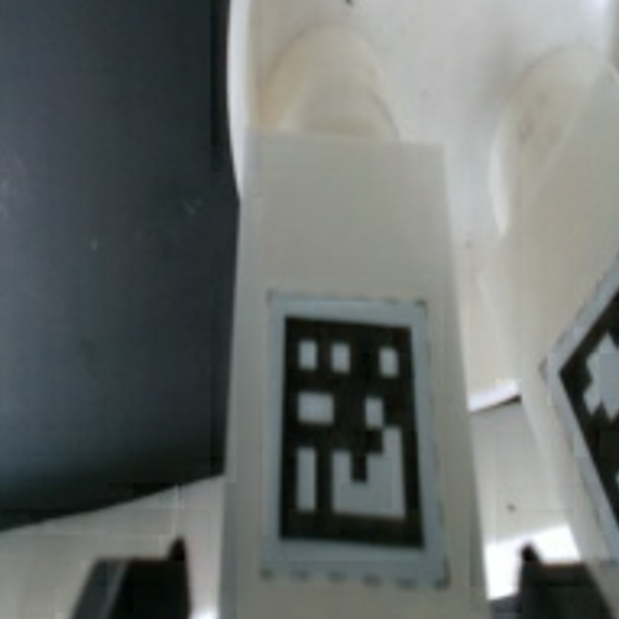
Operator: Any idea how far the point at <267, 280> is from the point at <591, 196>? Give it in millimetres. Return JSON.
Robot: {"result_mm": 66}
Operator: please estimate depth for the point at <591, 196>
Give it in millimetres. Return JSON.
Robot: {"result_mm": 101}
Operator: How far does the camera sit from the point at <179, 11>? Give it in millimetres. Return JSON.
Robot: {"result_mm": 122}
